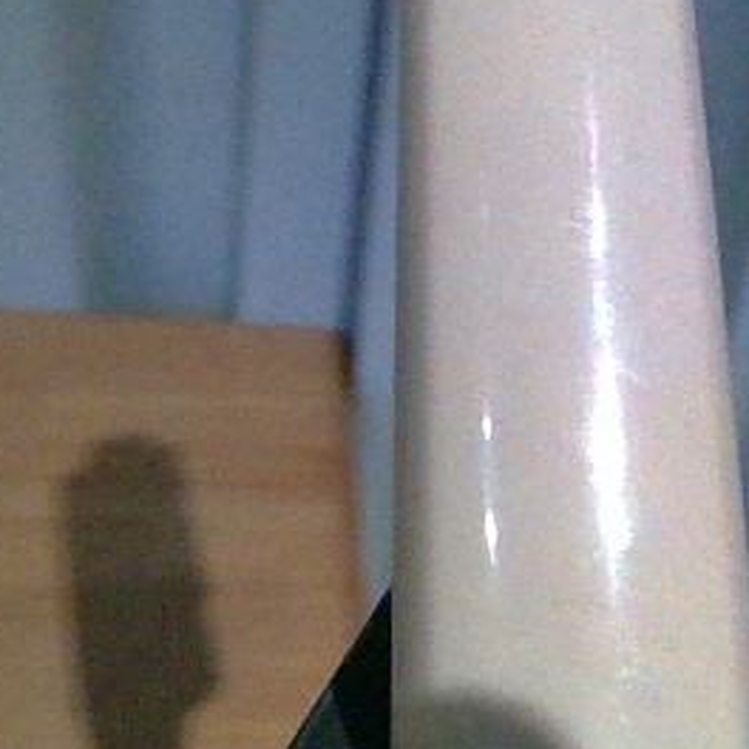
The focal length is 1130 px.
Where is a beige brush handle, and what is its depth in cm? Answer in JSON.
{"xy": [563, 322], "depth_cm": 7.4}
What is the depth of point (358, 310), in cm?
71.1
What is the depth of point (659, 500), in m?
0.072
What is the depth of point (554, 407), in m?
0.073
